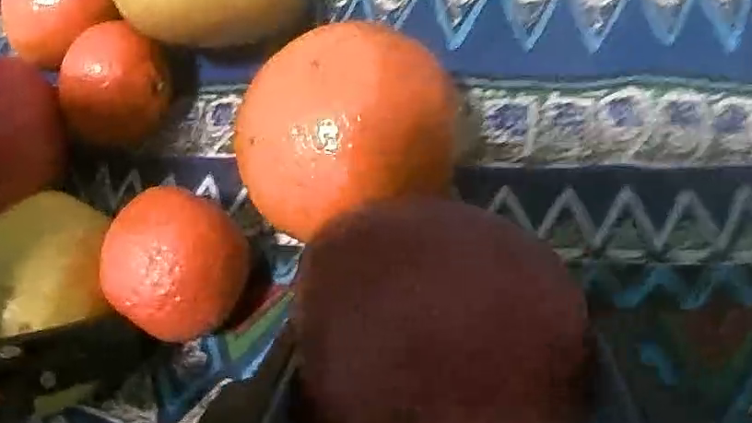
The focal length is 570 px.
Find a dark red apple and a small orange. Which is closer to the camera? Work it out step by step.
Dark red apple: at (440, 329), depth: about 8.5 cm
Small orange: at (112, 76), depth: about 17.0 cm
Compare the depths: 8.5 < 17.0
Closer: dark red apple
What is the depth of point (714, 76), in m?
0.168
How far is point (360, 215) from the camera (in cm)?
10.7
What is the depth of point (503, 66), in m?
0.186
